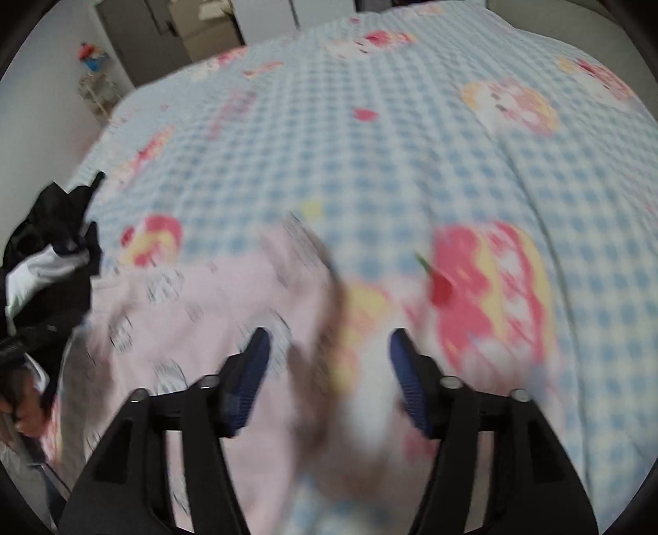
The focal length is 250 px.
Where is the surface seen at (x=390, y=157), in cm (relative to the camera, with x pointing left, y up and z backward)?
(-6.3, 11.2, -23.2)

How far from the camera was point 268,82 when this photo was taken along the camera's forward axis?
400mm

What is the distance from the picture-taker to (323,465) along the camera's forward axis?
0.371 feet

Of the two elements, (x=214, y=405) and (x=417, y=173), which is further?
(x=417, y=173)

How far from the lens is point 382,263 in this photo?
17.5 centimetres

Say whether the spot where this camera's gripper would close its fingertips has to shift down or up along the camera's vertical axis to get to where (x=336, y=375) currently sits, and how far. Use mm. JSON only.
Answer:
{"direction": "down", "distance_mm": 28}

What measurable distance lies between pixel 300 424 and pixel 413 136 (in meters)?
0.288

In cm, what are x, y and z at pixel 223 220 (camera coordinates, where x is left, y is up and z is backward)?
(10.3, 4.7, -23.1)

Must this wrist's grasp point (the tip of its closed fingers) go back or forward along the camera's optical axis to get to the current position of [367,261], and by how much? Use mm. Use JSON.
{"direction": "forward", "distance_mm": 49}

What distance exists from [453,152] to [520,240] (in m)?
0.118

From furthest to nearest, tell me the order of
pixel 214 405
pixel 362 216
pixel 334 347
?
pixel 362 216
pixel 334 347
pixel 214 405

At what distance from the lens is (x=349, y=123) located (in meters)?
0.277

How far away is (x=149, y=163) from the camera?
35.9 cm

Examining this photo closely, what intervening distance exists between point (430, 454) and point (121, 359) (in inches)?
10.52

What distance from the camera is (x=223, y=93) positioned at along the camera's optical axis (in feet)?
1.451

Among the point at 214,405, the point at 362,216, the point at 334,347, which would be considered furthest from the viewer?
the point at 362,216

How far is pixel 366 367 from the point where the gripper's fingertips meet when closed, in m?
0.032

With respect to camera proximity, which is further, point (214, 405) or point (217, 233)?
point (217, 233)

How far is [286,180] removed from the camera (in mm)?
241

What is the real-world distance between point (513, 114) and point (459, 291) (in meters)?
0.248

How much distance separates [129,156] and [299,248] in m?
0.615

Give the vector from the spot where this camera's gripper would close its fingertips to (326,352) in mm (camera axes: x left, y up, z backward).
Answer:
(2, -15, -21)

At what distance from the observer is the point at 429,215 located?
0.193 m

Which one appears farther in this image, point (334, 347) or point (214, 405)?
point (334, 347)

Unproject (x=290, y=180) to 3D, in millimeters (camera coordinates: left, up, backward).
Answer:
(37, 89, -240)

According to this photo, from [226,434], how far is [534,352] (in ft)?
0.593

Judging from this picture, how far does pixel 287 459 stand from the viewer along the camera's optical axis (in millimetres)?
118
